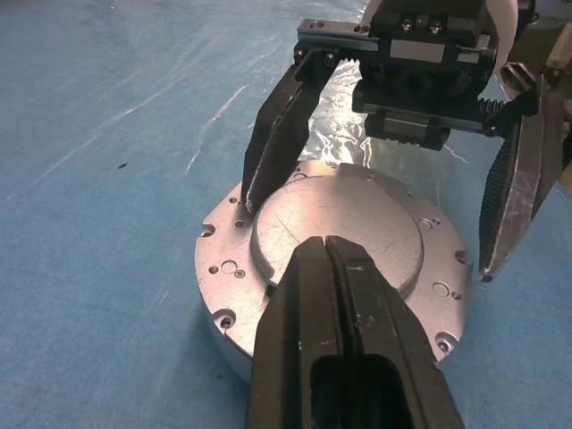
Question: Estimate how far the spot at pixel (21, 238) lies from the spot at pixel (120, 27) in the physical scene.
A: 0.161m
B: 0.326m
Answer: B: 0.326m

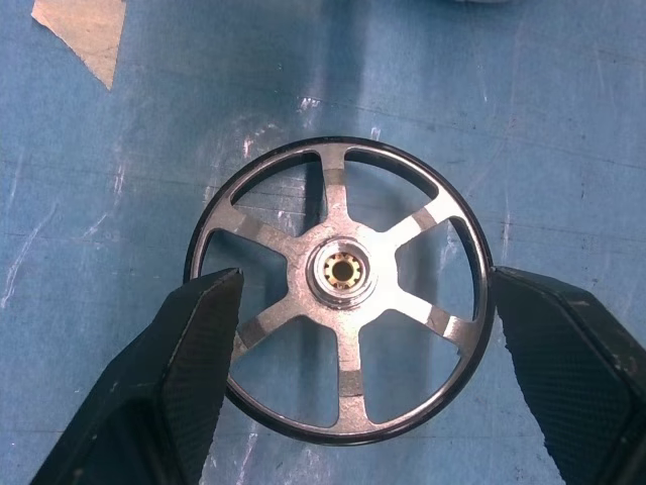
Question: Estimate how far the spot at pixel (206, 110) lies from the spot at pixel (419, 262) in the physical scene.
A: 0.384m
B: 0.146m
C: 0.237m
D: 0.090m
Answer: D: 0.090m

